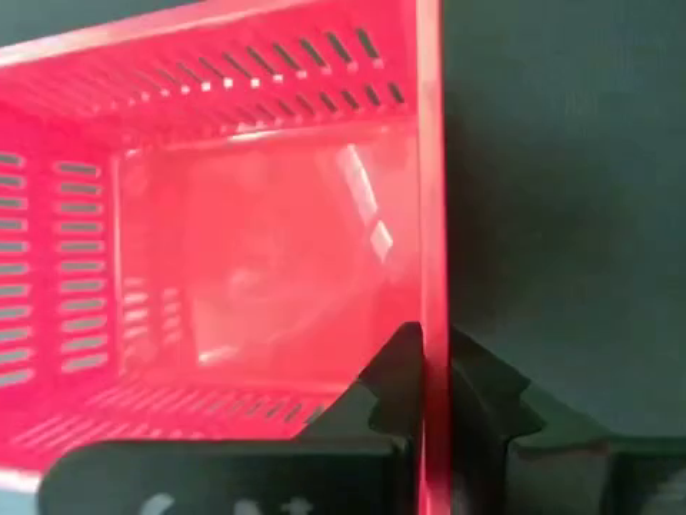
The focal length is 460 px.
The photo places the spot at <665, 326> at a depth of 5 inches.
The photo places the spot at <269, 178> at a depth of 7 inches.
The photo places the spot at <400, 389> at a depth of 3 inches.
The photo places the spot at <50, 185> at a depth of 7 inches.
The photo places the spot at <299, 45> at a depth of 5 inches.
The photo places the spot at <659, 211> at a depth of 5 inches.
